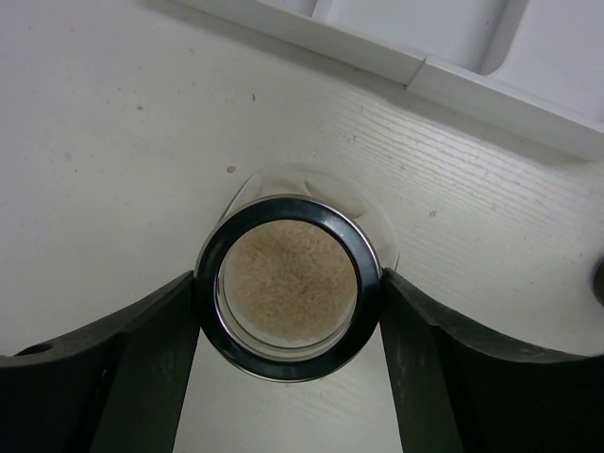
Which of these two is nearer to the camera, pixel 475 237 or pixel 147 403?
pixel 147 403

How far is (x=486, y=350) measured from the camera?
68mm

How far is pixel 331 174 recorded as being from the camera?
23.2 cm

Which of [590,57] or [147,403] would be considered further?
[590,57]

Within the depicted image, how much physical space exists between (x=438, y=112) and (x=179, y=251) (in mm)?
184

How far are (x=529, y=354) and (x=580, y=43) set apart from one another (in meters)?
0.245

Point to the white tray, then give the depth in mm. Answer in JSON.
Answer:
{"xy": [491, 86], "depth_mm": 187}

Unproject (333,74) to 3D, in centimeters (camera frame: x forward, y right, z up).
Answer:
(23.0, 1.8, 9.6)

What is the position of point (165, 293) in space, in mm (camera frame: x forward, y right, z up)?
(116, -43, -20)

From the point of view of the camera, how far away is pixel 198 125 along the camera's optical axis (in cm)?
23.3

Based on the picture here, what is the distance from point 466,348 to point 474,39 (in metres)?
0.218

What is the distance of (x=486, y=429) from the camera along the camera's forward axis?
63mm

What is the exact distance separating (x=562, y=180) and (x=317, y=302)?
191mm

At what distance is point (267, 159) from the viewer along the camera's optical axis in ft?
0.765

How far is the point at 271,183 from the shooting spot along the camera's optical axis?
0.230 metres

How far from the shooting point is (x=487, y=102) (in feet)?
0.663

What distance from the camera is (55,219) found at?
239mm

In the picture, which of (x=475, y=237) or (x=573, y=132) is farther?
(x=475, y=237)

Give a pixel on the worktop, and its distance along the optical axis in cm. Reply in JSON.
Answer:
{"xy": [113, 113], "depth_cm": 23.5}
